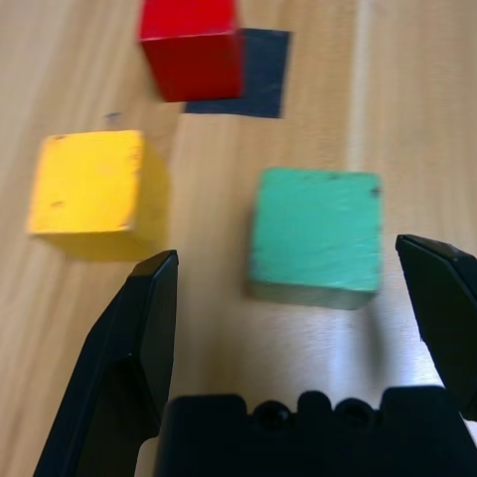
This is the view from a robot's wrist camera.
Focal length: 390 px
Prompt: Sorting the yellow block at <99, 201> and the red block at <191, 39> by pixel row counted from the top, smallest first, which ends up first in the list: the red block at <191, 39> or the yellow block at <99, 201>?
Response: The red block

Prompt: Is less or more of the green block at <316, 238> found on the photo's right half than on its left half?
Response: More

Prompt: Hauling the yellow block at <99, 201> over to the green block at <316, 238>, which side of the yellow block at <99, 201> is the leading side, right or left?
Response: Right

